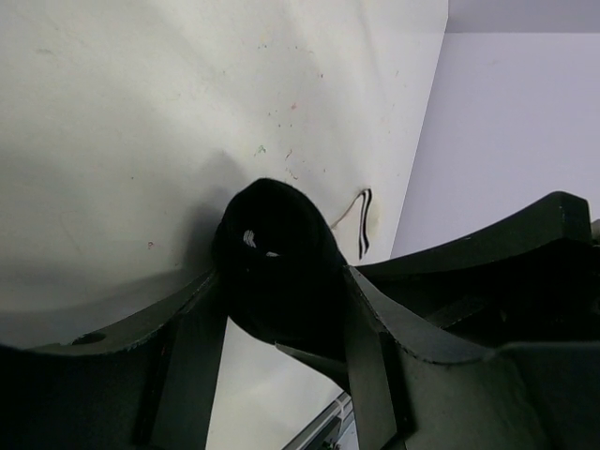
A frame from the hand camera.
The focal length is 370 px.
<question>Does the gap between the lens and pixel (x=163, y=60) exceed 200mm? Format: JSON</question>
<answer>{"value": false}</answer>
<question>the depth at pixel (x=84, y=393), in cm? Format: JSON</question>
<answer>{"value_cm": 5.4}</answer>
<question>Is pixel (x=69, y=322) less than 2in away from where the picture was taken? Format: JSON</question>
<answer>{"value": false}</answer>
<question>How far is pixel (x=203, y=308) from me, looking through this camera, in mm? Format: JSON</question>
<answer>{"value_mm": 107}</answer>
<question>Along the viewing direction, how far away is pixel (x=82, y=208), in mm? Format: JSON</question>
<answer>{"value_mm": 104}</answer>
